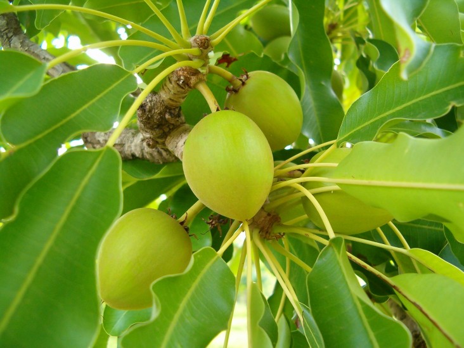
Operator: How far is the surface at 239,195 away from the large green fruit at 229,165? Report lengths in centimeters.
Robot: 1.6 centimeters.
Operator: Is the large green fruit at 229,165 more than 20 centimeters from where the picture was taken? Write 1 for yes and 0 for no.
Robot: 1
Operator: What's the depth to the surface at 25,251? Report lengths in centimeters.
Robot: 28.0 centimeters.
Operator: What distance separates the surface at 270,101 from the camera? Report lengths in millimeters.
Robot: 382 millimeters.
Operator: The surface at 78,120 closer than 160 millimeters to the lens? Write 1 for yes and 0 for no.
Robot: 0
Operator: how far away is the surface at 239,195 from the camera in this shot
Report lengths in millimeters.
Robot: 319 millimeters.
